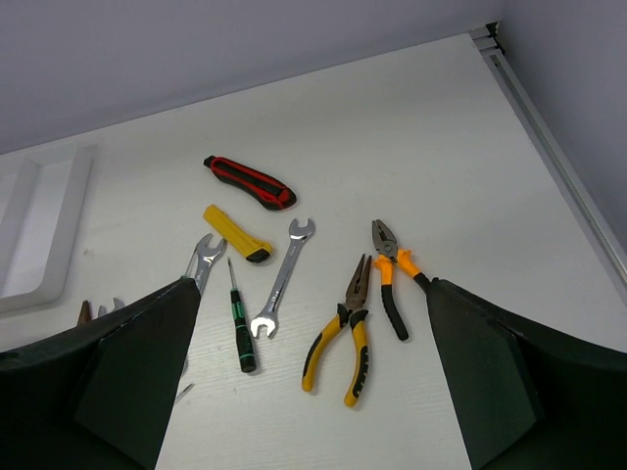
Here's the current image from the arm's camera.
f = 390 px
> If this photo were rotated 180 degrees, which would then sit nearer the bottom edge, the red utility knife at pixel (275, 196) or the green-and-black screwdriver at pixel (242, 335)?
the red utility knife
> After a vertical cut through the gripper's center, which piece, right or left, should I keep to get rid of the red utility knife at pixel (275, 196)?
right
